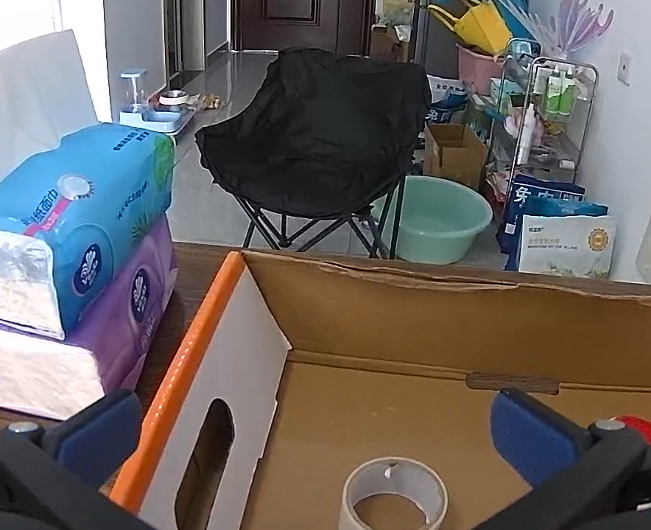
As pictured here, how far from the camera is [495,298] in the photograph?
0.276m

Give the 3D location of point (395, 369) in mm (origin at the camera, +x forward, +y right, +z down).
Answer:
(307, 39, 59)

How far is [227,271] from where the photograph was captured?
10.34 inches

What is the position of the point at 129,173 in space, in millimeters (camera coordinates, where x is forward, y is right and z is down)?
(267, -100, -47)

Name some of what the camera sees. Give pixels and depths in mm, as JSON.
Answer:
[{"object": "black folding chair", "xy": [321, 136], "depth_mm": 1481}]

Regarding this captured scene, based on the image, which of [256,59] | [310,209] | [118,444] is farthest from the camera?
[256,59]

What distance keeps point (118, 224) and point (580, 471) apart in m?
0.233

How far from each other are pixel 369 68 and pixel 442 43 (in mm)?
1322

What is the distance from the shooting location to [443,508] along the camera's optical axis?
0.212 metres

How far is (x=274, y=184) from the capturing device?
132.5 centimetres

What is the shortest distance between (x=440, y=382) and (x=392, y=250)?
1379 millimetres

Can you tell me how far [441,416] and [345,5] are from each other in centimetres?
432.4

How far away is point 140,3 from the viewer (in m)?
2.557

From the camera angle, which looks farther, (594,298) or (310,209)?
(310,209)

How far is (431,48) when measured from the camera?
259.5 cm

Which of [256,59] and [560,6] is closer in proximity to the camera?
[560,6]

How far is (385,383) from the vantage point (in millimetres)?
301

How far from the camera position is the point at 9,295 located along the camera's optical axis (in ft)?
0.709
